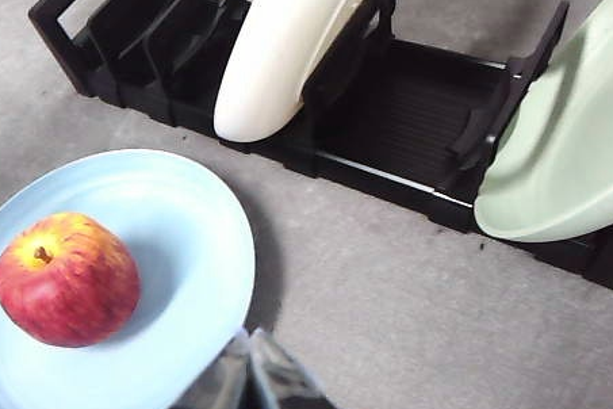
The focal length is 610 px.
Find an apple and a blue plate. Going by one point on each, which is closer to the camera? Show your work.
Apple: pixel (66, 281), depth ≈ 31.5 cm
Blue plate: pixel (42, 402), depth ≈ 35.2 cm
Compare the depths: 31.5 < 35.2
Closer: apple
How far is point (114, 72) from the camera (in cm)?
44.9
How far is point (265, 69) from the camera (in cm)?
27.2
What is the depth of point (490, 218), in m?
0.302
